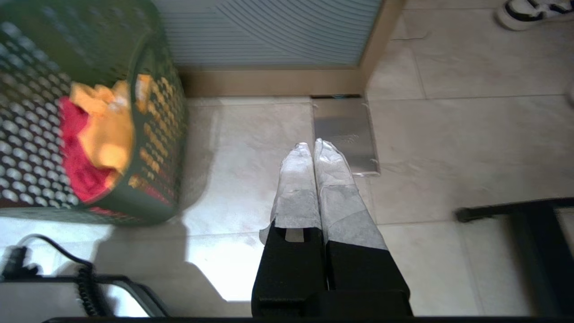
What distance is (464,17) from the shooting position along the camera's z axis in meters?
0.896

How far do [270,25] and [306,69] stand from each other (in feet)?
0.534

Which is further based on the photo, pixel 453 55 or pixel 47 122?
pixel 453 55

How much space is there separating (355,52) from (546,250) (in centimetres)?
56.3

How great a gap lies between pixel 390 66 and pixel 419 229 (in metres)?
0.459

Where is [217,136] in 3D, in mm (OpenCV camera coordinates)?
(-184, -68, 749)

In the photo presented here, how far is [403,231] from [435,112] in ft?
1.112

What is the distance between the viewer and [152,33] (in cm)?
45.4

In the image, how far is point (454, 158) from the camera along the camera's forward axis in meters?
0.735

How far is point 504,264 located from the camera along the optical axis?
2.129ft

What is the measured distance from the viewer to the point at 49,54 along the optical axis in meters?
0.569

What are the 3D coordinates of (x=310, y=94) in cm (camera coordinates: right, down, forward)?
(5.9, -18.4, 78.9)

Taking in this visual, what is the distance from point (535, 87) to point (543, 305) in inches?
23.00

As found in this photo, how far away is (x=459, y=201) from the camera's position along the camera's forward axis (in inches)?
27.50

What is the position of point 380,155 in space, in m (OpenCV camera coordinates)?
(0.235, -0.018, 0.737)

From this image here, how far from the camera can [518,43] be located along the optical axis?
2.836ft

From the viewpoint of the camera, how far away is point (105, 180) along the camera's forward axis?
58.7cm

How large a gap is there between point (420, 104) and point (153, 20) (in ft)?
2.192

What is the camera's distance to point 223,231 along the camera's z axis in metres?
0.667

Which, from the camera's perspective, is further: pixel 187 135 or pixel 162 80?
pixel 187 135
